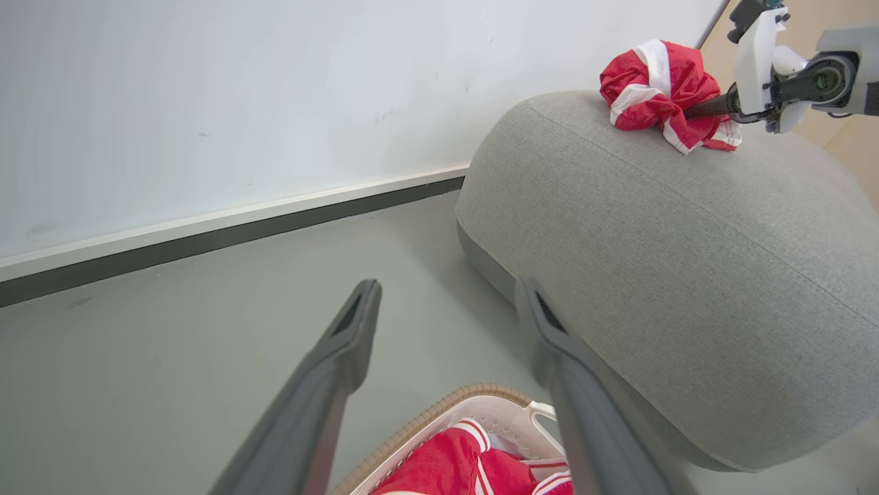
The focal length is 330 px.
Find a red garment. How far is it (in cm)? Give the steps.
Pixel: (657, 81)
Edge pixels: (626, 129), (715, 81)
Size in the image = √((715 - 626)² + (129 - 81)²) = 101 px
Actual size ≈ 11.2 cm
Depth = focal length · actual size / size in the image = 330 · 11.2 / 101 = 36.6 cm
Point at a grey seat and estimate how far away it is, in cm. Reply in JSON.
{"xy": [700, 253], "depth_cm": 34.5}
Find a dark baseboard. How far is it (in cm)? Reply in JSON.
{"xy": [111, 262], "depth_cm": 44.0}
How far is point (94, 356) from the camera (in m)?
0.373
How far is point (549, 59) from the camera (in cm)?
77.3
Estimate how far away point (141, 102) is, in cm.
36.1
